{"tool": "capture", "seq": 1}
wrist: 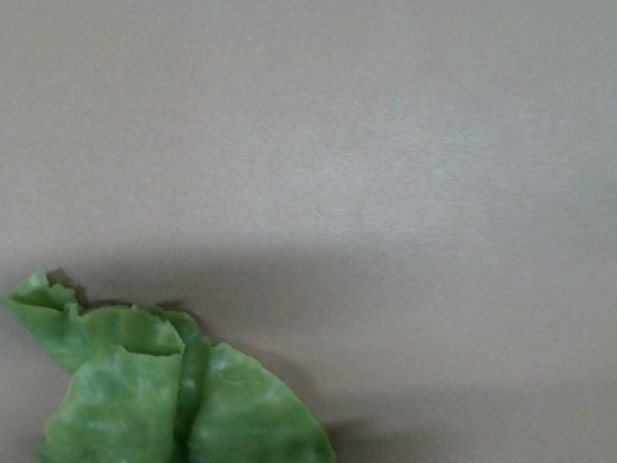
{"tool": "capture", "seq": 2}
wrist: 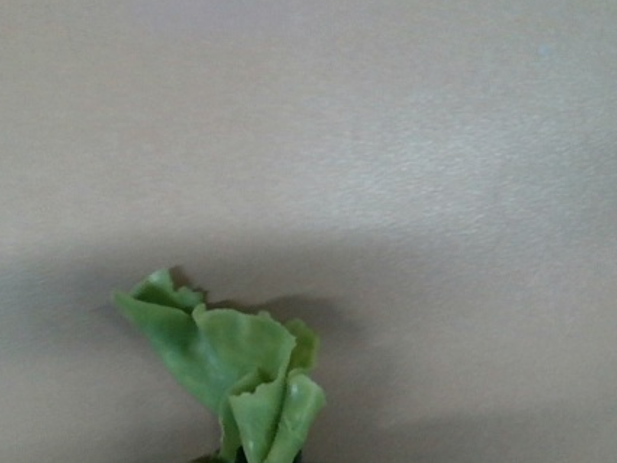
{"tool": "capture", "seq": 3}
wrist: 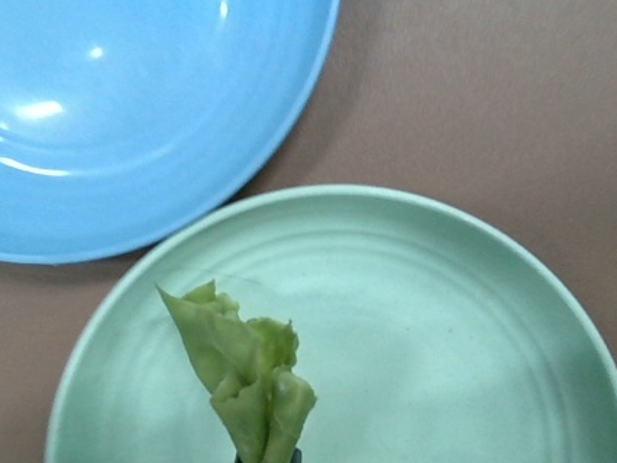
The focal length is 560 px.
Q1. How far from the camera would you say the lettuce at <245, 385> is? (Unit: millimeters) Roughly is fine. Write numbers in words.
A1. One hundred thirty-nine millimetres.

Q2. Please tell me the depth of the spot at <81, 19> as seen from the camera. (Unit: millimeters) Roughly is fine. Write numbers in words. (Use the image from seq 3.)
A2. Two hundred twenty millimetres.

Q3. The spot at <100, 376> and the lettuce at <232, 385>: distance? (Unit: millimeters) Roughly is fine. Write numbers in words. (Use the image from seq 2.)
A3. Forty-four millimetres.

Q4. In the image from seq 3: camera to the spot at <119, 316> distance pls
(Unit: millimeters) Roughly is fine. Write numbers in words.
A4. One hundred ninety-four millimetres.

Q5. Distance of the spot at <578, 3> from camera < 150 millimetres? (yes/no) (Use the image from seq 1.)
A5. No.

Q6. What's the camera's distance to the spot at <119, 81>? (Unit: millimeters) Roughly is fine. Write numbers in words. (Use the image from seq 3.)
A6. Two hundred twenty-one millimetres.

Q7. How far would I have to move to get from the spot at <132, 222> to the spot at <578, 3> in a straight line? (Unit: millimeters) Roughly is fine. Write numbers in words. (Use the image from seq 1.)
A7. One hundred eighty-six millimetres.

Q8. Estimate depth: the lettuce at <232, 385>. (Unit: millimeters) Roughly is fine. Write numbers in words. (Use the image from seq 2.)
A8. One hundred thirty-six millimetres.

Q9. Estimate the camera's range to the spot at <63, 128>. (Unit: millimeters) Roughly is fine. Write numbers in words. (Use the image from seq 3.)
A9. Two hundred twenty-one millimetres.

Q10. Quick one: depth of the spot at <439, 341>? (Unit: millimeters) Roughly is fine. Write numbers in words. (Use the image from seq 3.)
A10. Two hundred ten millimetres.

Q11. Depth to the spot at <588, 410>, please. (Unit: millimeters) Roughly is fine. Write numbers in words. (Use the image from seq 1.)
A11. Two hundred seventeen millimetres.

